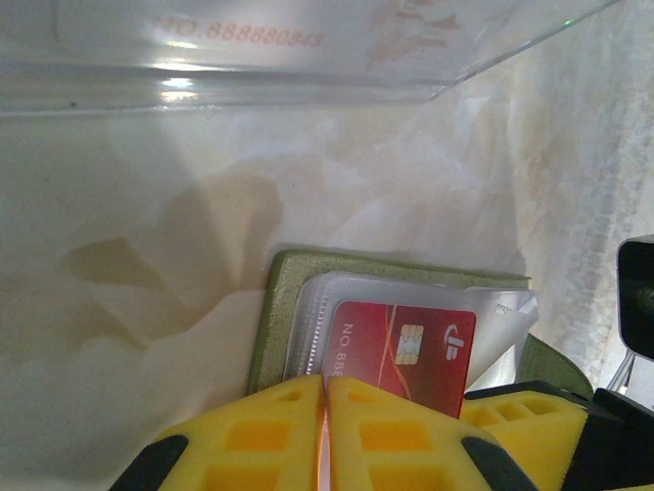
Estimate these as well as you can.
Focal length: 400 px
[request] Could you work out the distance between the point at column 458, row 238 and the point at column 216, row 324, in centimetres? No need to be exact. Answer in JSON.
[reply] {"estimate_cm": 9}
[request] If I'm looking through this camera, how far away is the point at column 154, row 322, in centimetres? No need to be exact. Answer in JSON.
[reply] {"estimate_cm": 7}
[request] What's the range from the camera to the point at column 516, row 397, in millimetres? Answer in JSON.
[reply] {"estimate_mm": 144}
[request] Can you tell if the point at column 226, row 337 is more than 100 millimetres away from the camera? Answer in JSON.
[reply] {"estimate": false}
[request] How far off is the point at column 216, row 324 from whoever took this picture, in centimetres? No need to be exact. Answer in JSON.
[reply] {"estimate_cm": 8}
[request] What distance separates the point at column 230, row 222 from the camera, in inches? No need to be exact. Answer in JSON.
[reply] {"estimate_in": 3}
